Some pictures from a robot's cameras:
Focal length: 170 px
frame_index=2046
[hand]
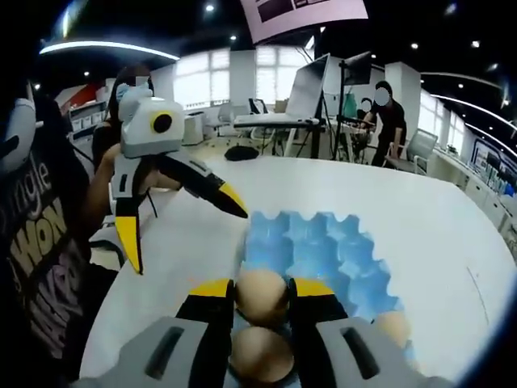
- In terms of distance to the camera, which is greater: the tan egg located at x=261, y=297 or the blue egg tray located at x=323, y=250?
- The blue egg tray
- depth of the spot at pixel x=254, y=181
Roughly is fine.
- Roughly 367 mm
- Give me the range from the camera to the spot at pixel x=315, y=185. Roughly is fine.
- Roughly 356 mm
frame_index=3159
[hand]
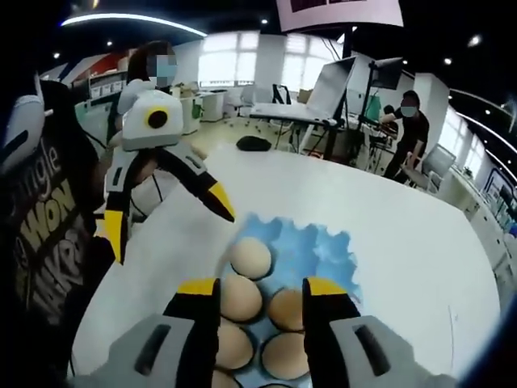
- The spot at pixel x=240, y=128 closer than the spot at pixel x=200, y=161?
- No
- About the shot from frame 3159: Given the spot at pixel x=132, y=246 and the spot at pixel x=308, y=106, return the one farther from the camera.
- The spot at pixel x=308, y=106
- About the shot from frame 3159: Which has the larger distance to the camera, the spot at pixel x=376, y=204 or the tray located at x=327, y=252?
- The spot at pixel x=376, y=204
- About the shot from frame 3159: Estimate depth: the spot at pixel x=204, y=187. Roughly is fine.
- Roughly 190 mm
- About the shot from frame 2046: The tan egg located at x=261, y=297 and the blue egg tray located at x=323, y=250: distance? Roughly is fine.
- Roughly 100 mm
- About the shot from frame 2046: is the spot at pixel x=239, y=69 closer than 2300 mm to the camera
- No
